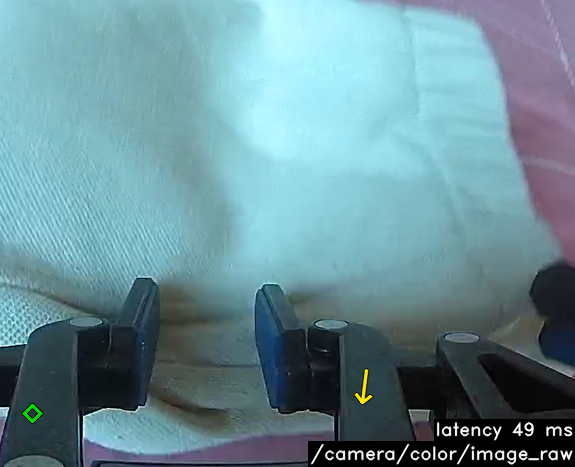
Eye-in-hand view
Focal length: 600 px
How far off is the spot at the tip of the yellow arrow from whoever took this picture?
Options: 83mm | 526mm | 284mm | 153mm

83mm

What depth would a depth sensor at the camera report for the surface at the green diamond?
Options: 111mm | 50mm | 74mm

74mm

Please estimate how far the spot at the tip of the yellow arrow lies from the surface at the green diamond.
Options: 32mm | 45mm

45mm

